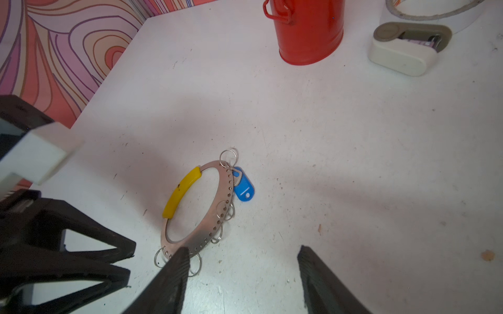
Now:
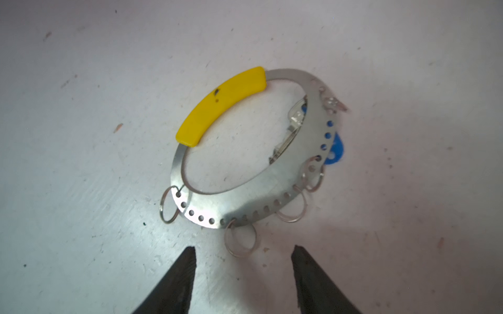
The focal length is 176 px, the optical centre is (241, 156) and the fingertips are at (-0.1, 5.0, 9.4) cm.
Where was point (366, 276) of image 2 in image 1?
[276, 263]
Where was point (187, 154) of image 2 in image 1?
[168, 223]
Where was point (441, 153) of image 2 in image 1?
[309, 170]
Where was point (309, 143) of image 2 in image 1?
[221, 196]
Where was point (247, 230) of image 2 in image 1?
[195, 258]
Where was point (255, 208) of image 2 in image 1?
[200, 242]
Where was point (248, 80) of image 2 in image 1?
[192, 175]
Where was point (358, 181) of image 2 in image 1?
[262, 203]
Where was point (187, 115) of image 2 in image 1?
[167, 202]
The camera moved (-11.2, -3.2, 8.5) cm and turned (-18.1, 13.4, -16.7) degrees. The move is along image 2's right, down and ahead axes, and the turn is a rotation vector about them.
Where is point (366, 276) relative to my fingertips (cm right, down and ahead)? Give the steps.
Same point in image 1: (276, 263)
Lens distortion: small
Corrected for the turn = (276, 263) rotated by (18.1, -13.4, 16.7) degrees = (212, 197)
Disparity in x = 212 - 366 = -154 px
Pixels from centre = 212 - 241 = -29 px
Depth = (focal length * move right - pixels from centre * move ahead) / disparity = (176 * (-11.2) - (-29) * 8.5) / (-154) = (-1971.2 - (-246.5)) / (-154) = -1724.7 / (-154) = 11.2 cm
Right of the camera ≈ 8.0 cm
Down from the camera ≈ 7.2 cm
From the fingertips = (right, down, depth) - fingertips = (8.0, 7.2, 11.2) - (-0.1, 5.0, 9.4) = (8.1, 2.2, 1.8) cm
Is that point where the fingertips would close? no
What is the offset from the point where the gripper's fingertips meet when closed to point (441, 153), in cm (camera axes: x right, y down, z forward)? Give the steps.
Same point in image 1: (309, 170)
Lens distortion: small
Corrected for the turn = (309, 170) rotated by (18.1, -13.4, 16.7) degrees = (267, 127)
Disparity in x = 267 - 441 = -174 px
Pixels from centre = 267 - 241 = 26 px
Depth = (focal length * move right - pixels from centre * move ahead) / disparity = (176 * (-11.2) - 26 * 8.5) / (-174) = (-1971.2 - 221) / (-174) = -2192.2 / (-174) = 12.6 cm
Right of the camera = (x - centre x) * depth / focal length = (441 - 241) * 12.6 / 176 = 14.3 cm
Down from the camera = (y - centre y) * depth / focal length = (153 - 156) * 12.6 / 176 = -0.2 cm
From the fingertips = (right, down, depth) - fingertips = (14.3, -0.2, 12.6) - (-0.1, 5.0, 9.4) = (14.4, -5.2, 3.2) cm
Is that point where the fingertips would close? no
